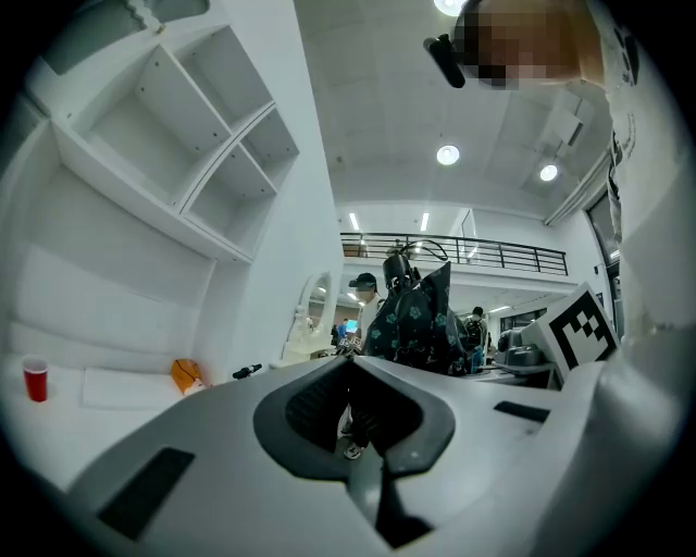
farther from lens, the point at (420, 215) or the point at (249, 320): the point at (420, 215)
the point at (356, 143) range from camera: 3.83 m
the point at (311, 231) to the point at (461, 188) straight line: 5.14 m
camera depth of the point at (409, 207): 4.70 m
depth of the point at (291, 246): 1.18 m
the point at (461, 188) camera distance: 4.05 m
